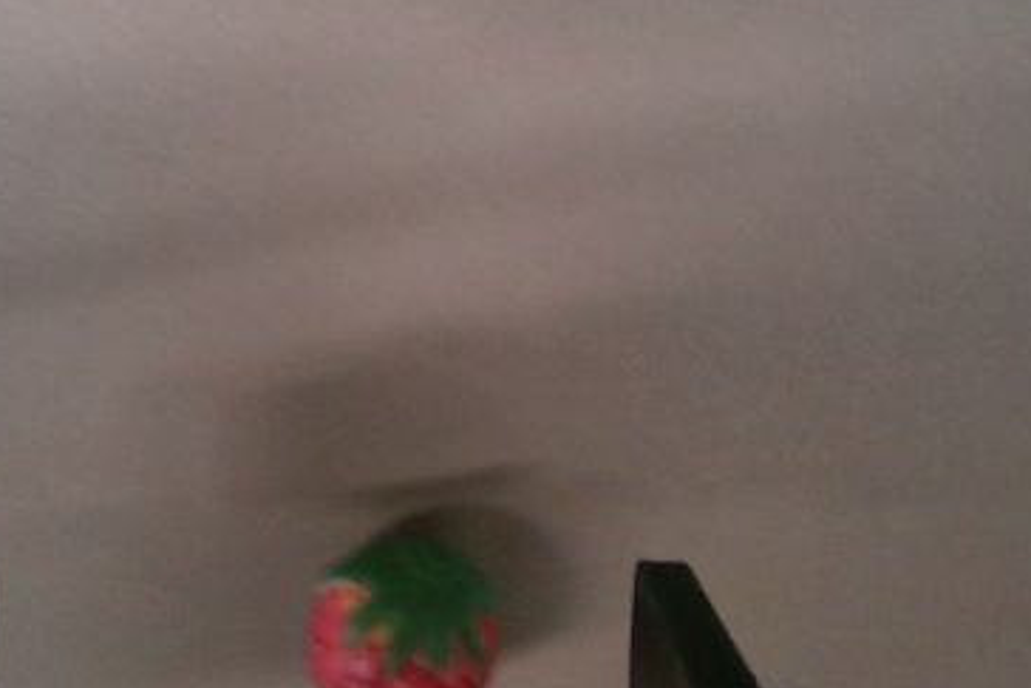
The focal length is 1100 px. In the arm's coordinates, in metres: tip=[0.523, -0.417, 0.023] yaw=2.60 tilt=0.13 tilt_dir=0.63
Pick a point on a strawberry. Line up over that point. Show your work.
Strawberry: pixel (406, 607)
Going straight down, the gripper lands at: (326, 544)
Gap right in the image ≈ 0.014 m
Gap up in the image ≈ -0.004 m
Image right, in the arm's axes = (cos(yaw), sin(yaw)) = (cos(2.60), sin(2.60)) = (-0.857, 0.516)
Image up, in the arm's axes = (-sin(yaw), cos(yaw)) = (-0.516, -0.857)
Move = gap right · image right + gap up · image up = 0.014 · (-0.857, 0.516) + (-0.004) · (-0.516, -0.857) = (-0.010, 0.011) m
Target = tip + move = (0.523, -0.417) + (-0.010, 0.011) = (0.513, -0.406) m
Length of the move = √((-0.010)² + 0.011²) = 0.015 m
Lined up before moving (within 0.02 m)? 0.015 < 0.02, so yes
